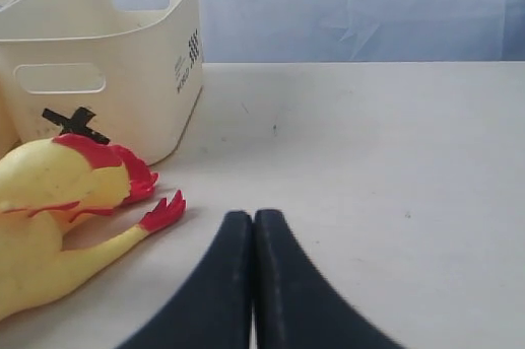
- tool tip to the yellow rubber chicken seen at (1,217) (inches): 10.6
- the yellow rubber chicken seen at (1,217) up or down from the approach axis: down
